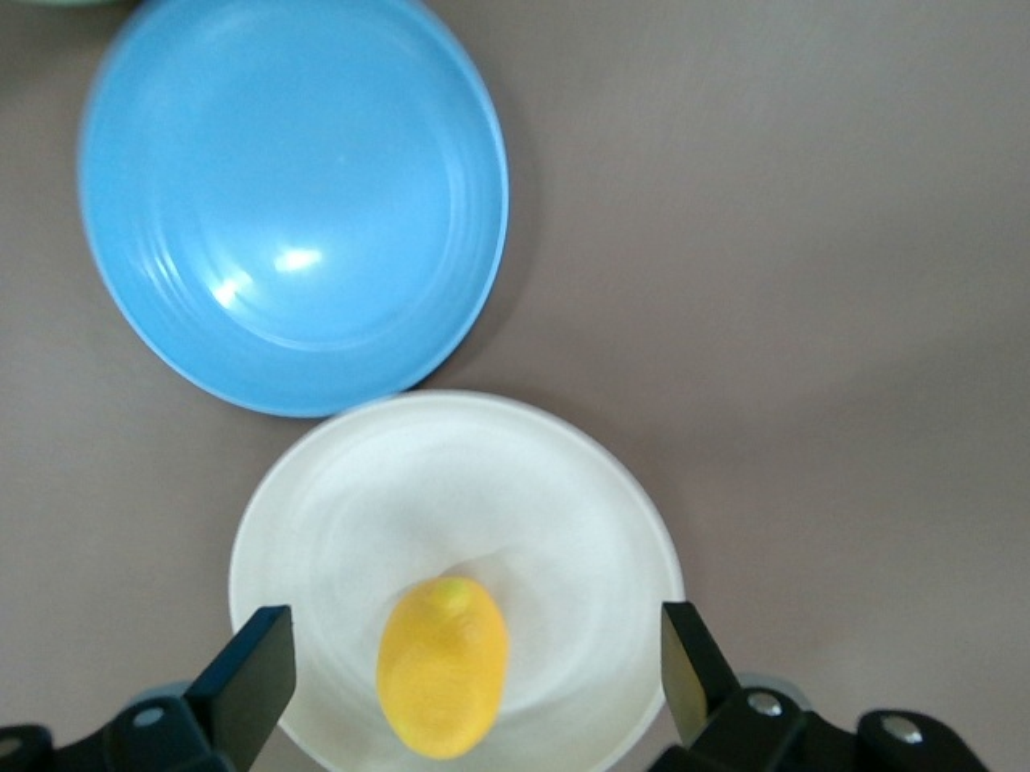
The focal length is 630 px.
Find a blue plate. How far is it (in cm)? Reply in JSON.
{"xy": [295, 169], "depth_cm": 29.3}
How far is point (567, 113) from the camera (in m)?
0.290
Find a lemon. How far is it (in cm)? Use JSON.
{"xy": [441, 666], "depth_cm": 27.4}
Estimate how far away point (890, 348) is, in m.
0.298
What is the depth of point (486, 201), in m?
0.281
